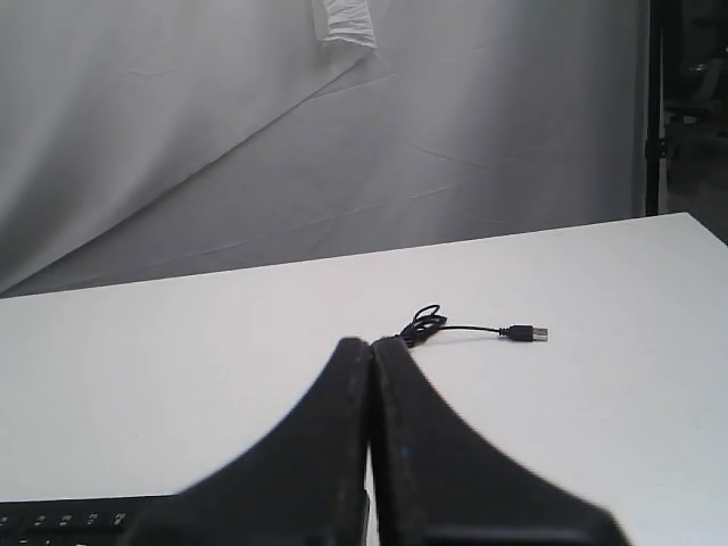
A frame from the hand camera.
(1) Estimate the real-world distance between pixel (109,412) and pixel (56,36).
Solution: 79.5 centimeters
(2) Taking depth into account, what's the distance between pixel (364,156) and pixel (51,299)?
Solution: 57.1 centimeters
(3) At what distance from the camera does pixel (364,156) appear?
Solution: 105.9 centimeters
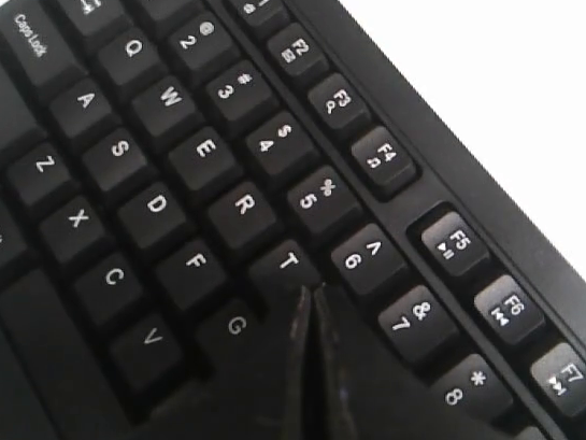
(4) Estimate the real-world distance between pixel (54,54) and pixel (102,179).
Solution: 4.2 centimeters
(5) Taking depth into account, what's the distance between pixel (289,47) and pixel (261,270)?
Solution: 6.2 centimeters
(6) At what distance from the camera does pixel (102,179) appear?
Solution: 14.5 centimeters
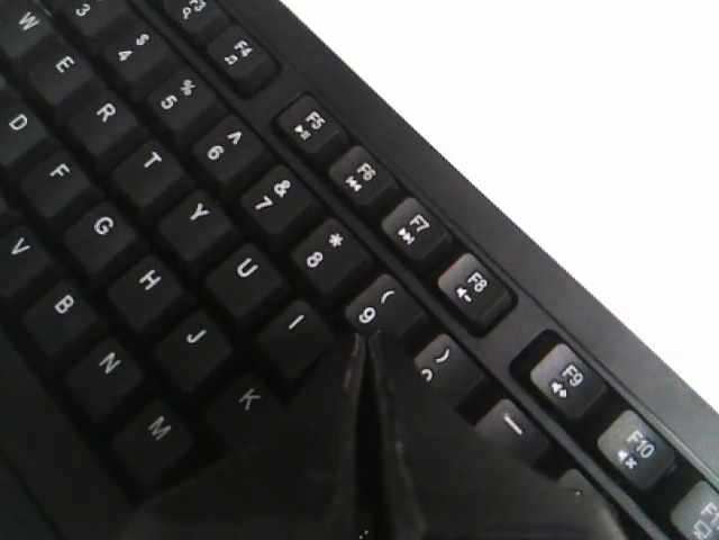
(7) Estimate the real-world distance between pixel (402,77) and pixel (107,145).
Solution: 8.5 centimeters
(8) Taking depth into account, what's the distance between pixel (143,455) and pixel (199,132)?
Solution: 7.9 centimeters
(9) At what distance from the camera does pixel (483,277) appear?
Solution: 13.0 centimeters
